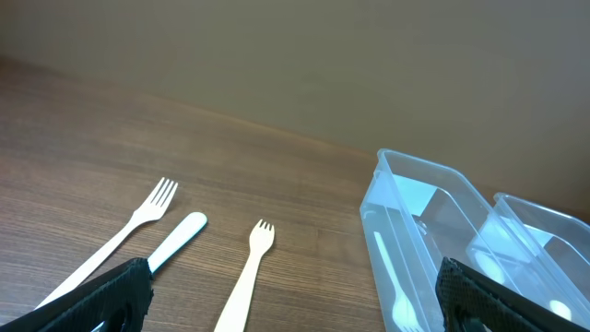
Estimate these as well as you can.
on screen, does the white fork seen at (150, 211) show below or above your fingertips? above
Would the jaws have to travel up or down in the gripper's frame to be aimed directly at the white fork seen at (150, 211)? down
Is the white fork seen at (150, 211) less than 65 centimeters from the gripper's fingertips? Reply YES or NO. YES
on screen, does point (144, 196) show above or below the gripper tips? above
